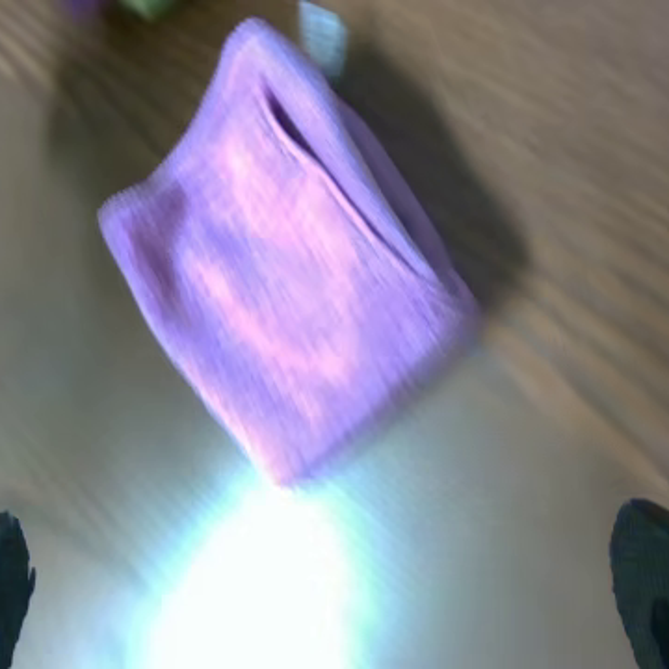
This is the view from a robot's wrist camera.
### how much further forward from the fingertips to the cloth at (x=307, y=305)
5.5 in

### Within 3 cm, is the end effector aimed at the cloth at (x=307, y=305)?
yes

